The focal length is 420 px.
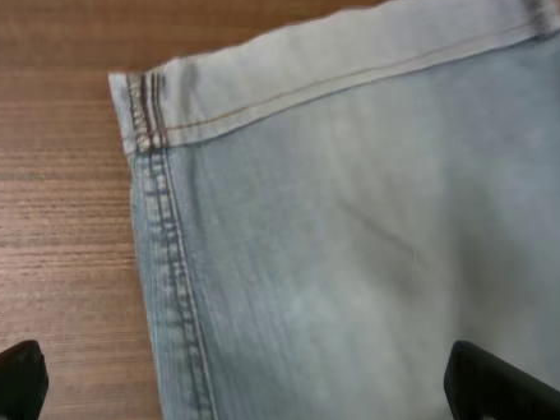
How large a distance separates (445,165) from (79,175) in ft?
0.515

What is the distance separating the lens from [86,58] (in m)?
0.172

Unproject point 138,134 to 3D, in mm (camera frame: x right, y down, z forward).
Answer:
(-60, -32, 170)

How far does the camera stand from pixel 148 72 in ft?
0.574

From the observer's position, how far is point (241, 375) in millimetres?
161

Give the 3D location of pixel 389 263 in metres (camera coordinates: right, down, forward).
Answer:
(0.046, 0.023, 0.177)

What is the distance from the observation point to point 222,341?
0.162 m

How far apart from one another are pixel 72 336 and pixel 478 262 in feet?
0.560

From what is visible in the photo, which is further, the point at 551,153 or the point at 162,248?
the point at 551,153

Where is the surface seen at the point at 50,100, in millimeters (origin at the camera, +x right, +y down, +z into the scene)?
(-96, -46, 167)

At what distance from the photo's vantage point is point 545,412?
0.068 meters

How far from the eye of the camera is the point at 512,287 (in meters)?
0.184

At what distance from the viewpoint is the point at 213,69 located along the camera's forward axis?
0.179m

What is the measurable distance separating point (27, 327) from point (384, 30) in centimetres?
19.8

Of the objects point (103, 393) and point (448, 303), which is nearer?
point (103, 393)

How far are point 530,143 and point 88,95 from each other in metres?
0.197

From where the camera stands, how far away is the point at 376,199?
181 mm

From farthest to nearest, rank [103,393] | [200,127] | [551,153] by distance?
[551,153], [200,127], [103,393]

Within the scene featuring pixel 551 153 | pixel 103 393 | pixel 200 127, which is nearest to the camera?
pixel 103 393

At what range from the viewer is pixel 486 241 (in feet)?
0.608

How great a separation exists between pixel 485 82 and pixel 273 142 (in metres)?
0.103

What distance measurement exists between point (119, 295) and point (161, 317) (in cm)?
1.9
